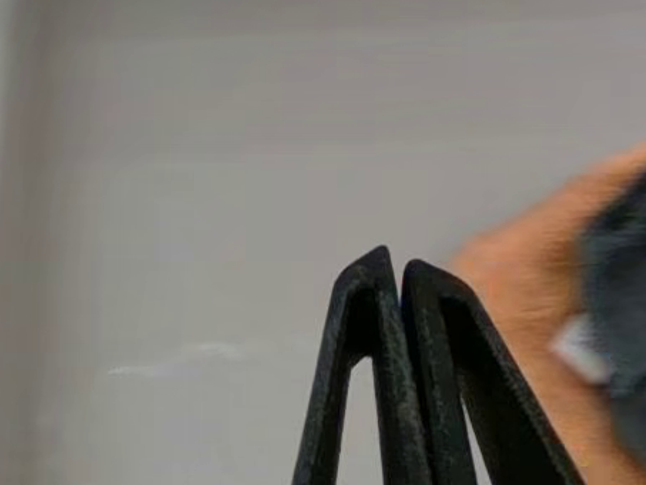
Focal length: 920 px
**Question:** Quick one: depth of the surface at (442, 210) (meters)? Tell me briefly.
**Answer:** 0.355 meters or so.

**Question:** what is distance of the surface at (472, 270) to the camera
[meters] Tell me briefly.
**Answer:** About 0.310 meters from the camera.

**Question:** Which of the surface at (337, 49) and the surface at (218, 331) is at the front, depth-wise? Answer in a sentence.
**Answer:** The surface at (218, 331) is nearer the lens.

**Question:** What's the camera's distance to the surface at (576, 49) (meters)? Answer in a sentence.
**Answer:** The surface at (576, 49) sits about 0.404 meters away.

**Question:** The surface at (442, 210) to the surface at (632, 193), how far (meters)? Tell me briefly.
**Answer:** roughly 0.082 meters

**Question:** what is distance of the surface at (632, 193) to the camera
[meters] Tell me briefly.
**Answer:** Roughly 0.292 meters.

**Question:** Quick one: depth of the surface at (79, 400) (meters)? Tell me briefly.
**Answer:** Close to 0.308 meters.

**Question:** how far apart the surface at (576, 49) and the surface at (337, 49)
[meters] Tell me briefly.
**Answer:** ~0.104 meters

